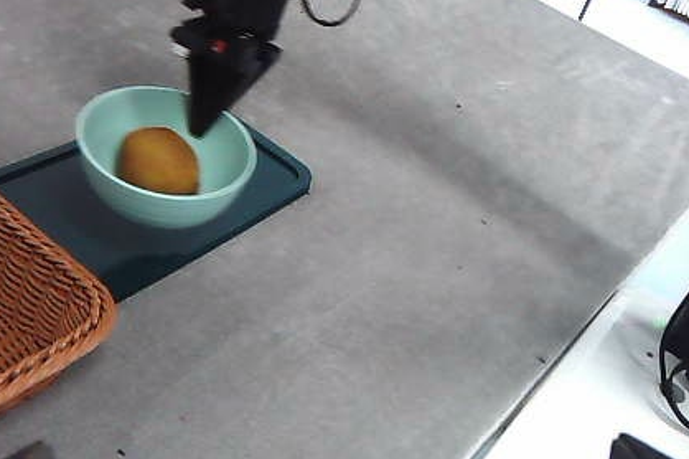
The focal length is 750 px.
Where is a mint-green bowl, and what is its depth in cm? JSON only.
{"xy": [226, 152], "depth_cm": 59.5}
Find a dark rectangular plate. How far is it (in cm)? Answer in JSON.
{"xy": [127, 253], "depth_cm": 56.9}
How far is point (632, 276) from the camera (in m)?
0.689
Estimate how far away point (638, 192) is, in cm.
79.3
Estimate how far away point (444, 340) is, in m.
0.578
